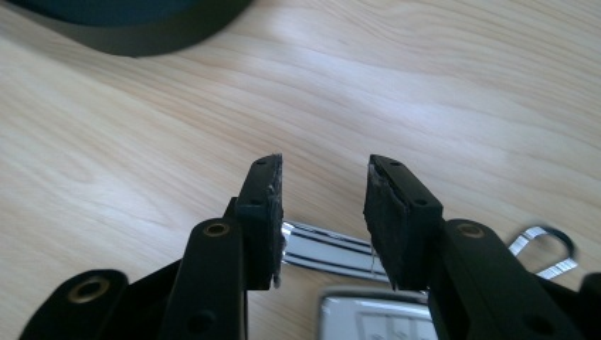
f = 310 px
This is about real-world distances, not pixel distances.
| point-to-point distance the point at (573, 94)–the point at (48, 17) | 25.1 cm. |
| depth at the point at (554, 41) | 15.9 cm. |
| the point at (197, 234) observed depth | 6.9 cm. |
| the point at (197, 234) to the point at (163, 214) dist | 9.7 cm. |
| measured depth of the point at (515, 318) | 4.8 cm. |
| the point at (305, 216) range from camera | 15.3 cm. |
